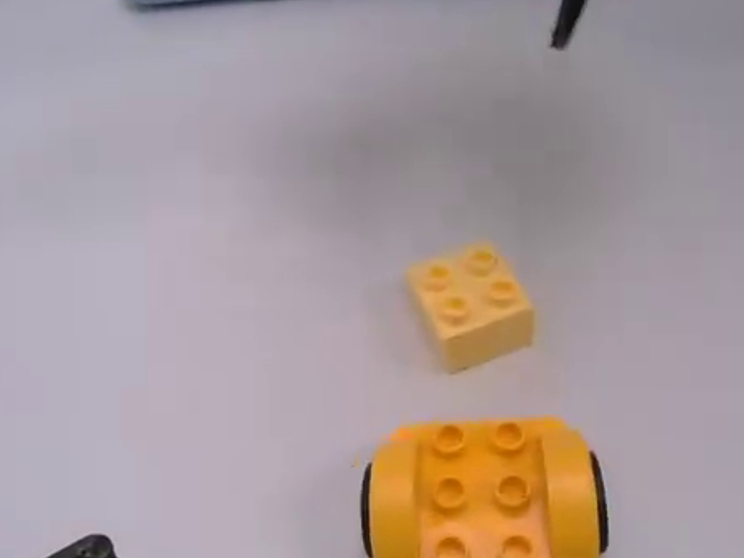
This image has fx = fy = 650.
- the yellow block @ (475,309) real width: 32 mm
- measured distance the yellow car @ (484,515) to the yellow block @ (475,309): 71 mm
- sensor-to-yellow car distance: 163 mm
